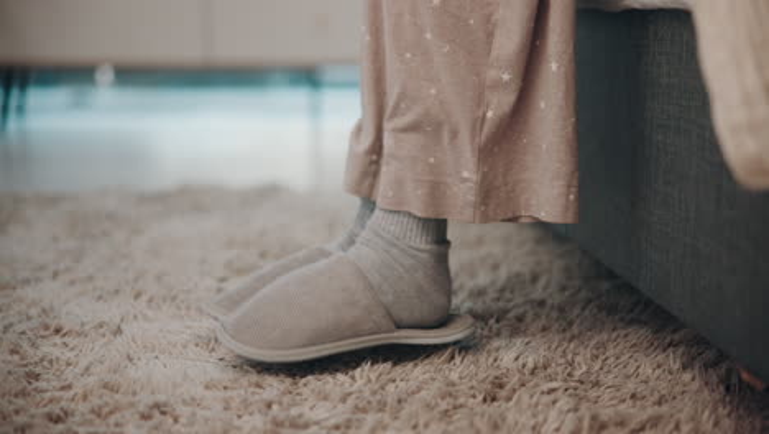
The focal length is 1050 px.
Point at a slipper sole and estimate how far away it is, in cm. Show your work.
Location: (405, 337)
Endpoints: (227, 347), (474, 331)
Size in pixels = √((474 - 227)² + (347 - 331)²) = 248 px
Real size ≈ 25.7 cm
Distance from the camera = focal length × real size / size in pixels = 1050 × 25.7 / 248 = 108.8 cm
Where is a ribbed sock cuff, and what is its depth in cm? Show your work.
Location: (409, 226)
Endpoints: (370, 219), (446, 234)
Size in pixels = √((446 - 370)² + (234 - 219)²) = 77 px
Real size ≈ 7.9 cm
Distance from the camera = focal length × real size / size in pixels = 1050 × 7.9 / 77 = 107.7 cm
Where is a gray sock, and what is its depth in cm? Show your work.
Location: (406, 265)
Endpoints: (378, 207), (434, 326)
Size in pixels = √((434 - 378)² + (326 - 207)²) = 132 px
Real size ≈ 13.5 cm
Distance from the camera = focal length × real size / size in pixels = 1050 × 13.5 / 132 = 107.4 cm
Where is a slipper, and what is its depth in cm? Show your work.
Location: (326, 316)
Endpoints: (221, 323), (470, 319)
Size in pixels = √((470 - 221)² + (323 - 319)²) = 249 px
Real size ≈ 25.0 cm
Distance from the camera = focal length × real size / size in pixels = 1050 × 25.0 / 249 = 105.4 cm
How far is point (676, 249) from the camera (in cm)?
101.7
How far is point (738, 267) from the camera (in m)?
0.917
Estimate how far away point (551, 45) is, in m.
1.017
